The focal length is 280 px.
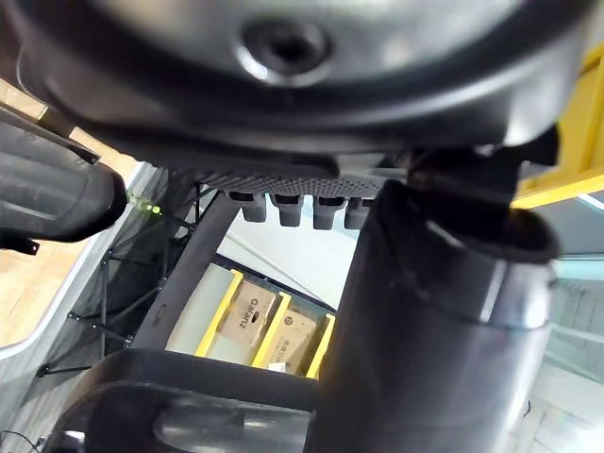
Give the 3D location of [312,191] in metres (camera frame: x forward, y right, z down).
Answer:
(0.100, -0.001, -0.018)

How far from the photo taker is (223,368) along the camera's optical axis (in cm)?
11.9

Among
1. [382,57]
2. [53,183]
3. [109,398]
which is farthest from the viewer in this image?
[53,183]

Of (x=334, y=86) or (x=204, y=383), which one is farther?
(x=204, y=383)

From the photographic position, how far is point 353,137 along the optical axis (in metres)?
0.050

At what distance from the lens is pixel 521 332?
0.047 meters

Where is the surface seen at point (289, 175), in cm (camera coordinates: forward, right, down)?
(6.6, -0.6, -1.6)

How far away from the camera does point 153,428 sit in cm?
10.2

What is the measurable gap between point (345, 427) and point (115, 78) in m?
0.077

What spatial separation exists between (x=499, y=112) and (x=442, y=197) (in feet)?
0.050

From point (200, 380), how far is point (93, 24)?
4.37 inches

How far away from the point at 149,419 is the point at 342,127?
0.117 metres

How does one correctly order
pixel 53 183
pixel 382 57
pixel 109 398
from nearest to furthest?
pixel 382 57
pixel 109 398
pixel 53 183

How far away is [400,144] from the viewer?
5.1 centimetres

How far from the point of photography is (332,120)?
0.046 m

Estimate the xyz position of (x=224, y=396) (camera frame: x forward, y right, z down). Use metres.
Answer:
(0.108, -0.035, 0.059)

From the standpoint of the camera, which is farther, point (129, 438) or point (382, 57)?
point (129, 438)

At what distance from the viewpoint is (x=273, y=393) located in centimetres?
11.7

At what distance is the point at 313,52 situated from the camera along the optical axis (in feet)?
0.126

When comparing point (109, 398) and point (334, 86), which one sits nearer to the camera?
point (334, 86)

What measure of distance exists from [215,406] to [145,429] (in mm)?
24

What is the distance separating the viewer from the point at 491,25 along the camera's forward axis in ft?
0.114
